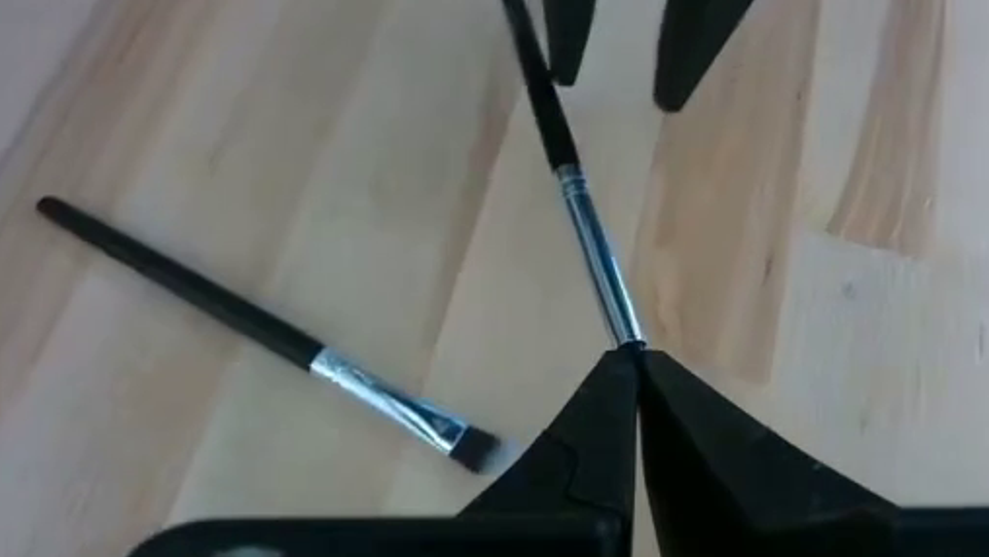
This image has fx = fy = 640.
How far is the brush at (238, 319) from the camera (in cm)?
16.2
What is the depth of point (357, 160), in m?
0.176
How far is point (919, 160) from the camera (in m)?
0.197
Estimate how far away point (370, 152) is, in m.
0.177
